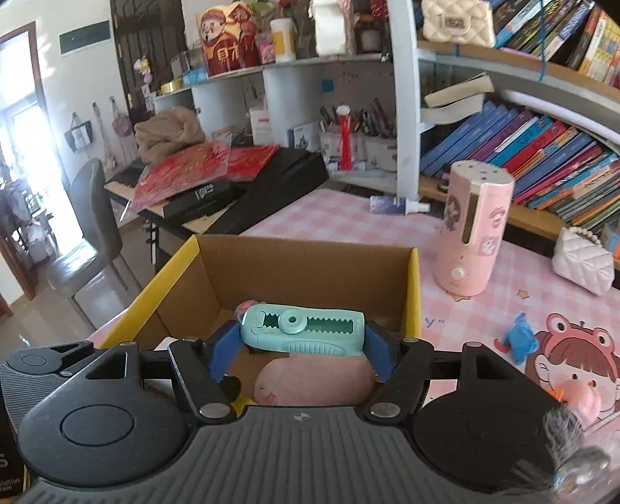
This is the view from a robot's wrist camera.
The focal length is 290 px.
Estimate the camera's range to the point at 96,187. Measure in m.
1.061 m

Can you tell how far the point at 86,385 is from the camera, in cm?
5.4 cm

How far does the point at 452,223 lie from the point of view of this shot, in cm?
30.9 cm

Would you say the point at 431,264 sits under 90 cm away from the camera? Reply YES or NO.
YES

